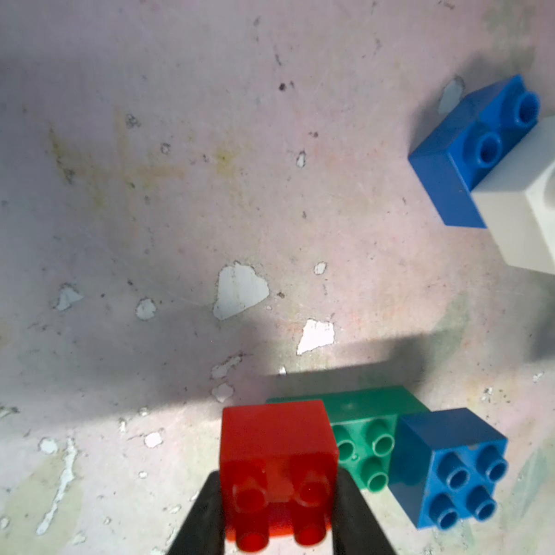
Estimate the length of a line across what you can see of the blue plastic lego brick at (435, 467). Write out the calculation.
Physical span: about 4.0 cm
Edge pixels: (390, 466), (506, 471)
Span in the image = sqrt((506 - 390)^2 + (471 - 466)^2) = 116 px
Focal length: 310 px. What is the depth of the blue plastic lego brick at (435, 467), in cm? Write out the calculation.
Distance = focal length * physical span / span in the image = 310 * 4.0 / 116 = 10.7 cm
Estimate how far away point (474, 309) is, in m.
0.14
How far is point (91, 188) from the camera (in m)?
0.09
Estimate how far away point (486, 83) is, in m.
0.11
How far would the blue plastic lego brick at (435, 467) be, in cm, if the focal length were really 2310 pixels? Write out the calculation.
Distance = focal length * physical span / span in the image = 2310 * 4.0 / 116 = 79.7 cm
